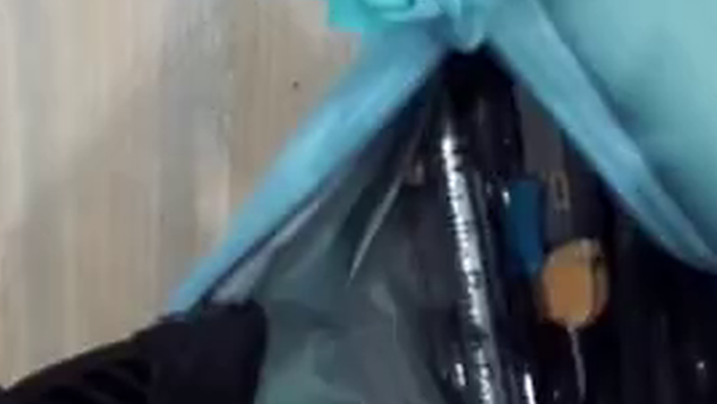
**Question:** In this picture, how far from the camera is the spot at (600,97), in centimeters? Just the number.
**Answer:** 17.8

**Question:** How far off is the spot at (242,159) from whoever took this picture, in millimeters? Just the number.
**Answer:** 285

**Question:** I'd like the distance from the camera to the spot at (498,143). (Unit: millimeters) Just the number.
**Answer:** 228

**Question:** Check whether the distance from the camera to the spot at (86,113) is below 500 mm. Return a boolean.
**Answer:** True

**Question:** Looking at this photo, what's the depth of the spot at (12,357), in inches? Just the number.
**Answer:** 13.1

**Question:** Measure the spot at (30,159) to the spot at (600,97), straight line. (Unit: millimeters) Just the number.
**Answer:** 197

